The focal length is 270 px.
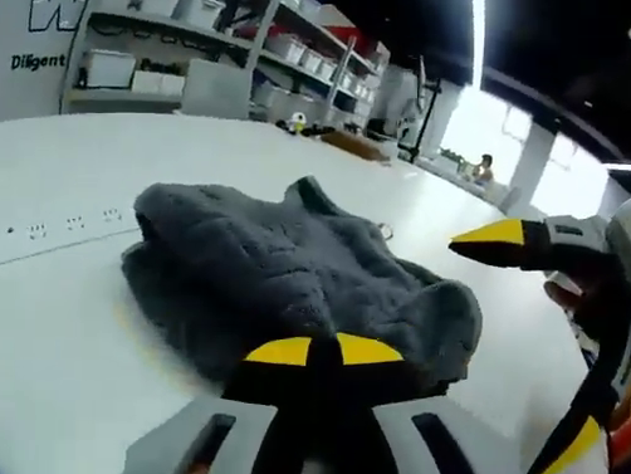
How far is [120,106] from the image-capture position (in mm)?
1558

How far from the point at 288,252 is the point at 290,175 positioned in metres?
0.378

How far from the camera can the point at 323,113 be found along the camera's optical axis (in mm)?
3248

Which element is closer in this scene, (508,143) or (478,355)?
(478,355)

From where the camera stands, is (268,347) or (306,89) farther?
(306,89)

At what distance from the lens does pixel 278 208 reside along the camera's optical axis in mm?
252

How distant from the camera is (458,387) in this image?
0.164 meters

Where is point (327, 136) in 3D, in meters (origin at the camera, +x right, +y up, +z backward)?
(0.052, 0.446, -1.124)

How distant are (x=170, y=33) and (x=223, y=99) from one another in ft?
3.575

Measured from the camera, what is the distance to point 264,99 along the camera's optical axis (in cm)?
261.5

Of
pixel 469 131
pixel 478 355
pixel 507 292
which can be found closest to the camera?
pixel 478 355

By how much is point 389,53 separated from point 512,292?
5.847m

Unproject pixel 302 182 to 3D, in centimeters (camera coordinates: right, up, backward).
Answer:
(-1.6, 6.6, -32.0)

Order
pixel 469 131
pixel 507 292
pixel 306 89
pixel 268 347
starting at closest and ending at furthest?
pixel 268 347 < pixel 507 292 < pixel 306 89 < pixel 469 131

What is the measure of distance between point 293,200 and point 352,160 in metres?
0.677

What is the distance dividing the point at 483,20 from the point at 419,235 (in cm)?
306.1

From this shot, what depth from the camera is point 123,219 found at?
207 mm

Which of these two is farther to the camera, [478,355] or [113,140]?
[113,140]

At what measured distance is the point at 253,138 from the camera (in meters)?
0.701

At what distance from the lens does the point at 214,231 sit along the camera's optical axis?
0.134 m

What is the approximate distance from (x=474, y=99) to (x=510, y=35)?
7.639 ft

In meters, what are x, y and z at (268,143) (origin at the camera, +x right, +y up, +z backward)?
(-0.134, 0.260, -0.709)

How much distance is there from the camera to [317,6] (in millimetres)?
2133
